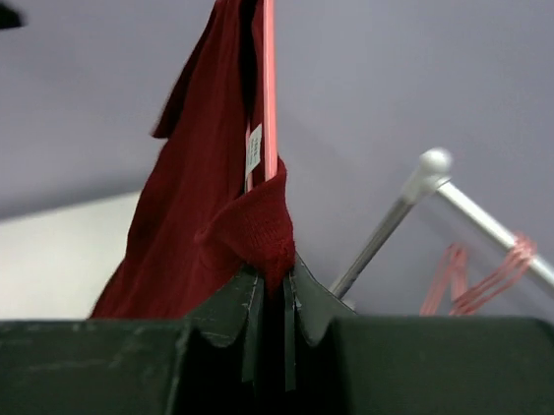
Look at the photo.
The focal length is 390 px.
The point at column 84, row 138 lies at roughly 78.0 centimetres from the camera.
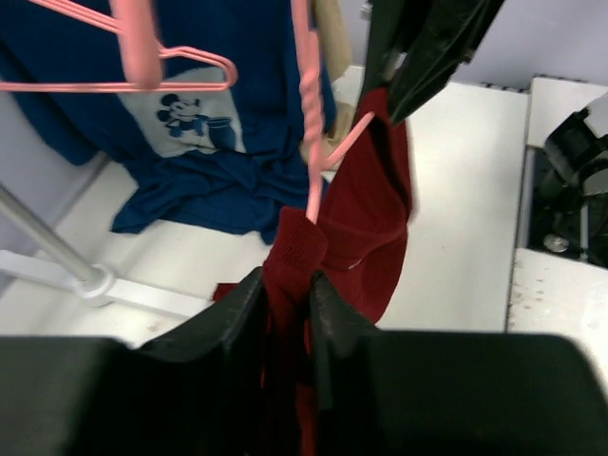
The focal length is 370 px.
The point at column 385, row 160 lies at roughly 22.7 centimetres from the camera.
